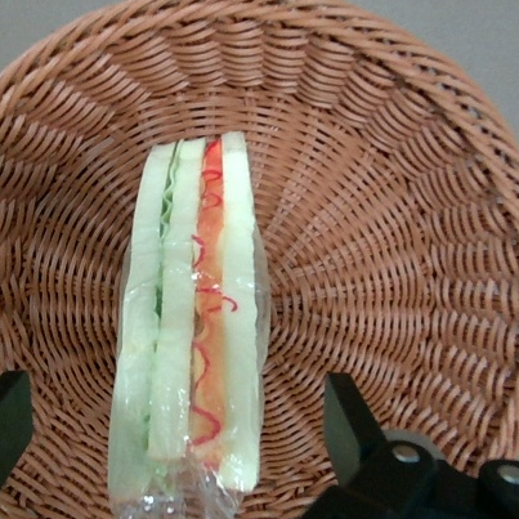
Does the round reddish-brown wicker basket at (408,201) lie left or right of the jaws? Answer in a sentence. To reach the round reddish-brown wicker basket at (408,201), the hand has to go right.
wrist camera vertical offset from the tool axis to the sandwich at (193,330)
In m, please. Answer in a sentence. The gripper's vertical error to the sandwich at (193,330), expressed in its own frame, is 0.012 m up.
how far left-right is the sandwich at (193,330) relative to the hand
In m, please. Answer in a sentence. The arm's lateral step to align the jaws with the sandwich at (193,330) is 0.004 m to the right.
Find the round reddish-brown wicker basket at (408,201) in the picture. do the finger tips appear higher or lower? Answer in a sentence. In the picture, the finger tips appear lower than the round reddish-brown wicker basket at (408,201).
